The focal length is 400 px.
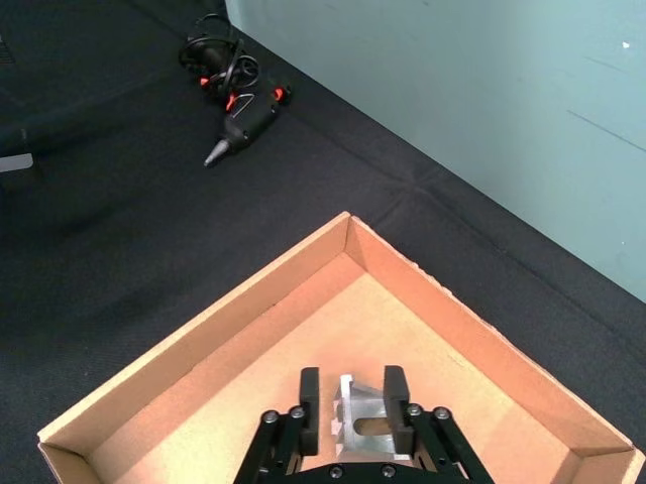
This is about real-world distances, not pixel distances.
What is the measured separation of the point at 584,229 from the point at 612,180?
0.09m

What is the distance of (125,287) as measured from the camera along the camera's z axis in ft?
0.86

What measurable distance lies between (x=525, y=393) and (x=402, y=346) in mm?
74

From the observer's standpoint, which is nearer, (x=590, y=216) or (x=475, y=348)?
(x=475, y=348)

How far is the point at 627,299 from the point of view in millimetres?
283

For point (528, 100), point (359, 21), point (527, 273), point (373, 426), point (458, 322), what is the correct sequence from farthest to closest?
point (359, 21) > point (528, 100) > point (527, 273) > point (458, 322) > point (373, 426)

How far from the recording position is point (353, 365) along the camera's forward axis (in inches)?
9.50

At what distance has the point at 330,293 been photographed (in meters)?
0.27

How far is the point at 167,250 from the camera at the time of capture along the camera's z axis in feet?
0.92

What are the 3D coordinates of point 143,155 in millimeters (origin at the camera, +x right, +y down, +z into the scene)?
(-149, -73, 332)

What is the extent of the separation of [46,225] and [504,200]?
62.1 cm

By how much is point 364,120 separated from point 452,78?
0.990ft

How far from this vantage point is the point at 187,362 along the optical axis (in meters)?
0.22

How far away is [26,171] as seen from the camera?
312mm

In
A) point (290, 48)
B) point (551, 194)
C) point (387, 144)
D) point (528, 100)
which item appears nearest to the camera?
point (387, 144)

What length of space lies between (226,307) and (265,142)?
182 mm

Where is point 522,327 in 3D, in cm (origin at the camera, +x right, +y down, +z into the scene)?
(13.5, 5.7, 26.7)

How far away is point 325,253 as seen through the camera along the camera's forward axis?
0.880 feet

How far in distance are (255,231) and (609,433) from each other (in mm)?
240

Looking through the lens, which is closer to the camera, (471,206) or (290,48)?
(471,206)

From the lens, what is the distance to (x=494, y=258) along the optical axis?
297 mm

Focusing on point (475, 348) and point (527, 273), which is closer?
point (475, 348)

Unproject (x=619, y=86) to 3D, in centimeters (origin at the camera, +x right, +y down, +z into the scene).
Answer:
(33.7, -17.8, 44.7)
